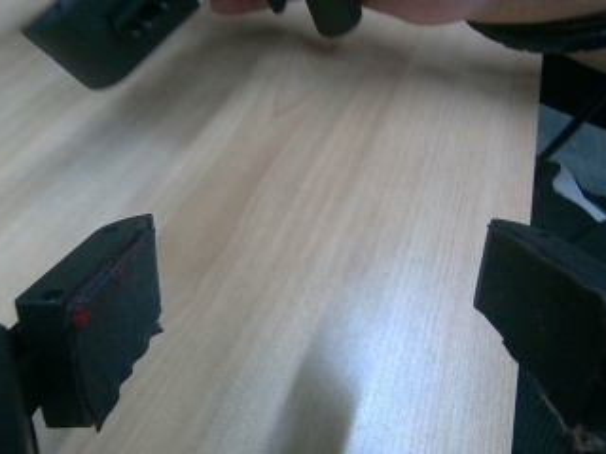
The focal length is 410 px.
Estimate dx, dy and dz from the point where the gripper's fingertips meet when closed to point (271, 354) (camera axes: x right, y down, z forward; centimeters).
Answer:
(-1.3, 3.4, 1.8)

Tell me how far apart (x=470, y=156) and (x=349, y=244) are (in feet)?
0.298

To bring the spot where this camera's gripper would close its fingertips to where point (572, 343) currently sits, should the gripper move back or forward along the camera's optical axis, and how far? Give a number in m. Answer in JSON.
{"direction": "back", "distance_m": 0.041}

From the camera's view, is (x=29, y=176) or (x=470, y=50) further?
(x=470, y=50)

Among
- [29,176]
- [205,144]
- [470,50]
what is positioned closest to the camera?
[29,176]

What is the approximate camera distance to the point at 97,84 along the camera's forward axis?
111 millimetres

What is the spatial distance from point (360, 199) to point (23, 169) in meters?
0.133

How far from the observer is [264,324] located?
13.7 centimetres

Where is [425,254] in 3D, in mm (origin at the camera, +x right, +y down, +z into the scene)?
(49, 11, 169)

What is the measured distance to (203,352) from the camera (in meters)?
0.127

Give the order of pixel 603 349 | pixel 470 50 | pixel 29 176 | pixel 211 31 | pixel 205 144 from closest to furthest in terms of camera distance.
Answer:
pixel 603 349, pixel 29 176, pixel 205 144, pixel 211 31, pixel 470 50

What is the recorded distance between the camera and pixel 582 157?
4.162 ft

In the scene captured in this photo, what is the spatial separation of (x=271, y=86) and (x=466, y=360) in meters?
0.150

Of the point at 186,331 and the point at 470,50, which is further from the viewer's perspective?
the point at 470,50

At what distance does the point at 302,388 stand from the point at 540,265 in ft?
0.259

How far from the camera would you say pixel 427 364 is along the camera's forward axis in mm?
143

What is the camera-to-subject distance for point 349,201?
175 millimetres

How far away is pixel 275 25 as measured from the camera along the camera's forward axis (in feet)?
0.771

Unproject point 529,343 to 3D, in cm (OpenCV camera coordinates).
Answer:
(4.5, 2.3, 8.4)

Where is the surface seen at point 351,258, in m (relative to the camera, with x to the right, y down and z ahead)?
(0.018, 0.012, 0.160)

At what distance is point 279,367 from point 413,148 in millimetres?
126

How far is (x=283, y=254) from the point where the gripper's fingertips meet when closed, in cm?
4.1

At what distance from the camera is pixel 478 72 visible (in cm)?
25.4

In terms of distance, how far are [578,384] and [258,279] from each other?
0.320ft

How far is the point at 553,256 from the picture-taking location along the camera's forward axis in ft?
0.259

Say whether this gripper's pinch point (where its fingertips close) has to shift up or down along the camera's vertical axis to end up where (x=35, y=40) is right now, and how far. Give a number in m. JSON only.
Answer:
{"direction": "up", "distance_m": 0.054}
